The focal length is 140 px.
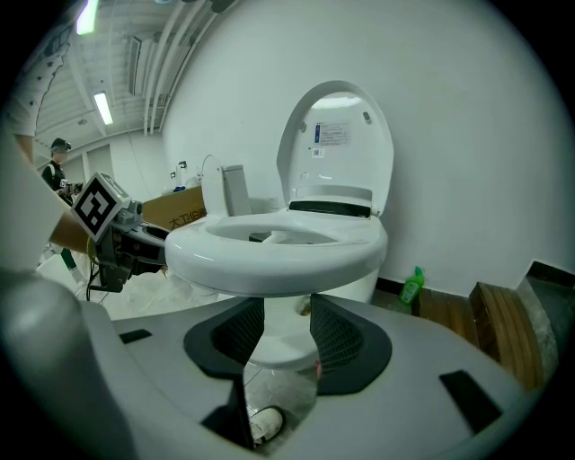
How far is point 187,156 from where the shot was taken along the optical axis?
169.3 centimetres

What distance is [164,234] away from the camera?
198 millimetres

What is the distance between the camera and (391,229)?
523mm

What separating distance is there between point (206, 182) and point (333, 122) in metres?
0.84

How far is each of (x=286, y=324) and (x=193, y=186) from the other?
1195 millimetres

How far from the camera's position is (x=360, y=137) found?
399mm

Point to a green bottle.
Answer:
(411, 286)

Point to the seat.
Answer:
[279, 248]

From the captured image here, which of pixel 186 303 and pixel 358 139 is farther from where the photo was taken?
pixel 186 303

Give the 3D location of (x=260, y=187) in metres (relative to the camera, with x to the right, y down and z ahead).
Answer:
(-0.190, -0.284, 0.938)

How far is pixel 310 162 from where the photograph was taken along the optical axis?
0.52m

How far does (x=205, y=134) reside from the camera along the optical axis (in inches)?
46.22

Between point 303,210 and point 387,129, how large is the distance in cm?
39.2

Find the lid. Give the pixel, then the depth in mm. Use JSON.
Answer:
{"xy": [338, 144], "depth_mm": 451}

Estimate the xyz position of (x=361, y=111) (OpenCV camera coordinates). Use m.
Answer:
(0.274, -0.426, 0.371)

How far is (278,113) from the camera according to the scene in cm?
63.6

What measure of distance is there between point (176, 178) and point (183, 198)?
2398 millimetres

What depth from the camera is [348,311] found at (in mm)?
71

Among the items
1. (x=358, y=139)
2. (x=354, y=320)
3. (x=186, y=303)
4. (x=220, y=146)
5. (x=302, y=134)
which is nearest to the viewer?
(x=354, y=320)

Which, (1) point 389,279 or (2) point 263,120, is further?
(2) point 263,120
